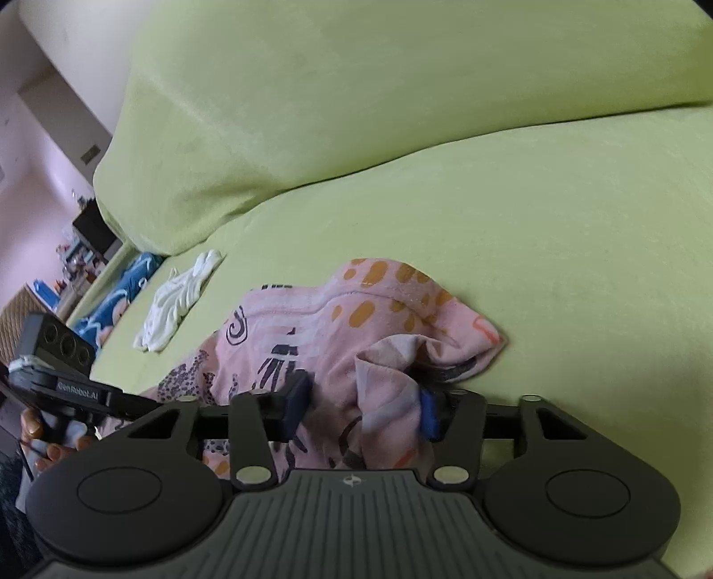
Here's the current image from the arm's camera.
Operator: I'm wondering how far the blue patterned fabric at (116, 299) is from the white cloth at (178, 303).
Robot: About 563 millimetres, straight-line.
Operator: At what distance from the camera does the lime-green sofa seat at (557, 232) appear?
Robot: Somewhere near 180 millimetres.
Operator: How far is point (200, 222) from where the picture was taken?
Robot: Maybe 682 millimetres.
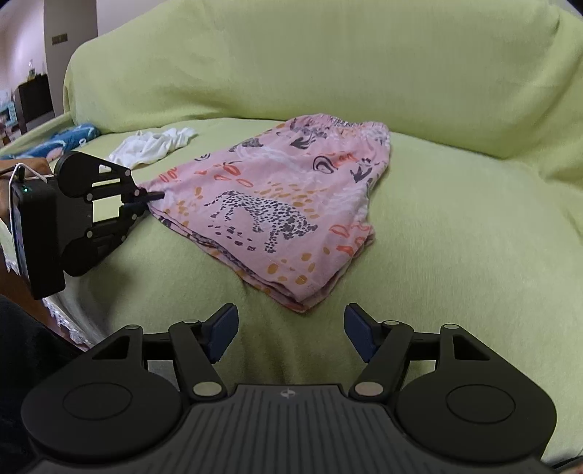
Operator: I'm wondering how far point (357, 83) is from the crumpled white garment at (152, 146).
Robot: About 450 millimetres, straight-line.
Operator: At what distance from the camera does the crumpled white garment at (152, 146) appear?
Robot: Somewhere near 476 millimetres.
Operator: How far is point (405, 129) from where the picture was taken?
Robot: Maybe 537 millimetres.
